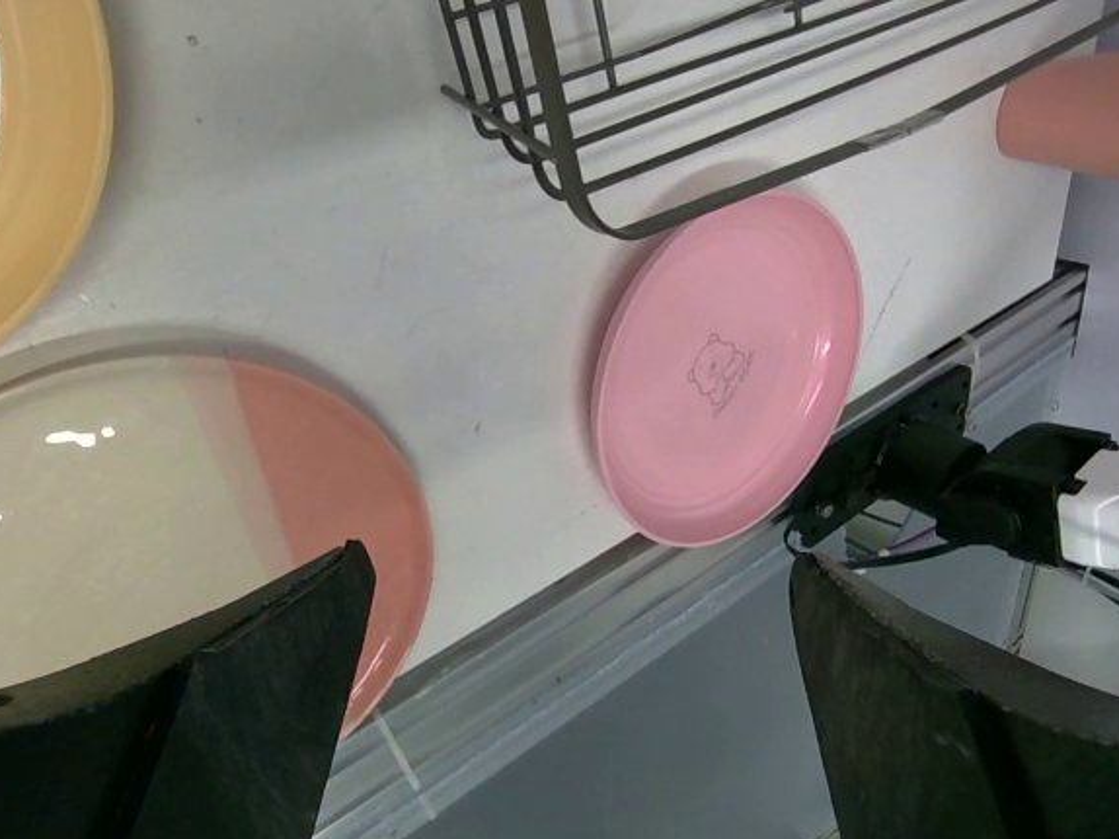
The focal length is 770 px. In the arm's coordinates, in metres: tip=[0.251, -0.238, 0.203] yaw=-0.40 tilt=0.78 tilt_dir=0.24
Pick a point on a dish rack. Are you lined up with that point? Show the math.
Dish rack: at (523, 98)
Where the gripper would land if lowered vertically: (280, 343)
Offset right in the image ≈ 0.102 m
Offset up in the image ≈ 0.085 m
Image right, in the arm's axes = (cos(yaw), sin(yaw)) = (cos(-0.40), sin(-0.40)) = (0.921, -0.389)
Image up, in the arm's axes = (-sin(yaw), cos(yaw)) = (0.389, 0.921)
Move = offset right * image right + offset up * image up = 0.102 * (0.921, -0.389) + 0.085 * (0.389, 0.921) = (0.127, 0.039) m
Target = tip + move = (0.251, -0.238) + (0.127, 0.039) = (0.378, -0.199) m
Length of the move = sqrt(0.127^2 + 0.039^2) = 0.133 m
Lined up (within 0.02 m)? 0.133 >= 0.02, so no
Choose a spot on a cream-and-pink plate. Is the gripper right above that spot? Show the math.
Cream-and-pink plate: at (164, 482)
Where the gripper would land if lowered vertically: (280, 343)
Offset right in the image ≈ -0.049 m
Offset up in the image ≈ -0.043 m
Image right, in the arm's axes = (cos(yaw), sin(yaw)) = (cos(-0.40), sin(-0.40)) = (0.921, -0.389)
Image up, in the arm's axes = (-sin(yaw), cos(yaw)) = (0.389, 0.921)
Move = offset right * image right + offset up * image up = -0.049 * (0.921, -0.389) + (-0.043) * (0.389, 0.921) = (-0.062, -0.021) m
Target = tip + move = (0.251, -0.238) + (-0.062, -0.021) = (0.189, -0.259) m
Length of the move = sqrt((-0.062)^2 + (-0.021)^2) = 0.065 m
Lined up (within 0.02 m)? 0.065 >= 0.02, so no
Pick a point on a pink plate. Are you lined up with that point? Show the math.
Pink plate: at (732, 346)
Where the gripper would land if lowered vertically: (280, 343)
Offset right in the image ≈ 0.241 m
Offset up in the image ≈ -0.040 m
Image right, in the arm's axes = (cos(yaw), sin(yaw)) = (cos(-0.40), sin(-0.40)) = (0.921, -0.389)
Image up, in the arm's axes = (-sin(yaw), cos(yaw)) = (0.389, 0.921)
Move = offset right * image right + offset up * image up = 0.241 * (0.921, -0.389) + (-0.040) * (0.389, 0.921) = (0.206, -0.131) m
Target = tip + move = (0.251, -0.238) + (0.206, -0.131) = (0.457, -0.369) m
Length of the move = sqrt(0.206^2 + (-0.131)^2) = 0.244 m
Lined up (within 0.02 m)? 0.244 >= 0.02, so no
